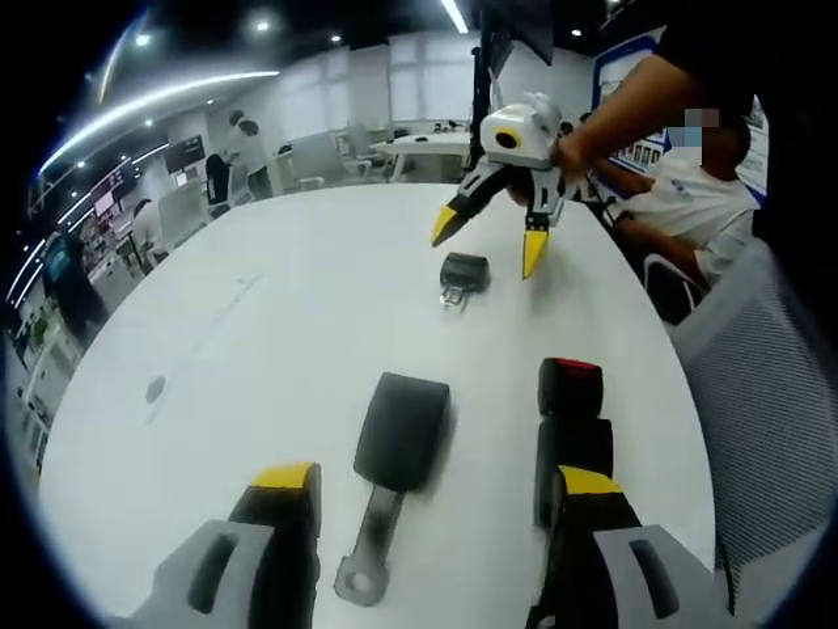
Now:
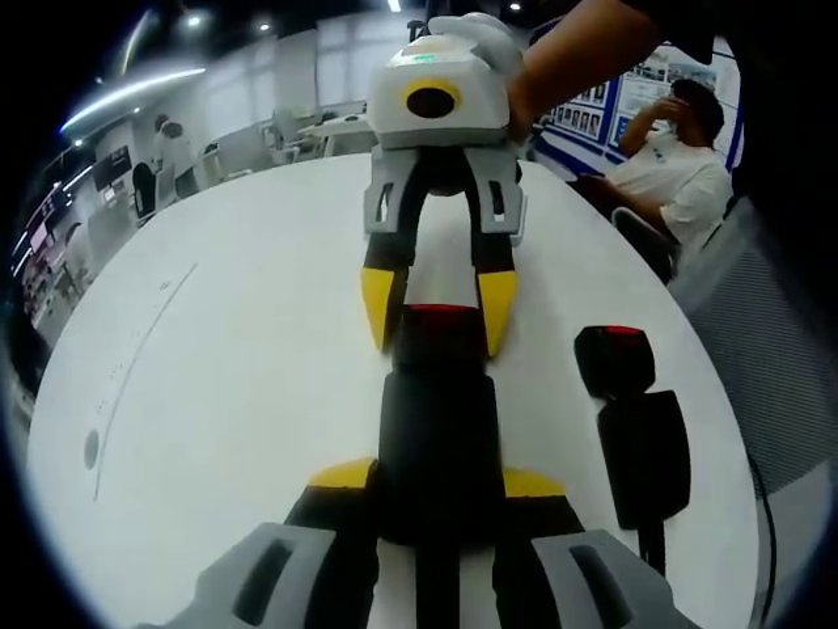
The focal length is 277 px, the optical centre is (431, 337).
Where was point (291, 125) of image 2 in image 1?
[364, 137]
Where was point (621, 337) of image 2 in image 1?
[571, 369]
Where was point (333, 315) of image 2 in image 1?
[365, 325]
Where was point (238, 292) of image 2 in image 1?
[300, 297]
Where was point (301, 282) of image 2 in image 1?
[348, 297]
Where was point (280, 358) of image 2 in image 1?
[323, 349]
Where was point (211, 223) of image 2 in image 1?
[282, 232]
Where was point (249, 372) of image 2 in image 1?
[299, 355]
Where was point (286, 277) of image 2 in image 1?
[337, 291]
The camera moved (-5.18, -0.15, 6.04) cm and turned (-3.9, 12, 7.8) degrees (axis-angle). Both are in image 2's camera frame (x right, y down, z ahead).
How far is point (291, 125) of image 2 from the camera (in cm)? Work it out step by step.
Same point in image 1: (364, 137)
Lens distortion: too large to triangulate
Depth ≈ 181.1 cm
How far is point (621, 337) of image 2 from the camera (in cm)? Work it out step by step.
Same point in image 1: (571, 369)
Lens distortion: too large to triangulate
Depth ≈ 14.5 cm
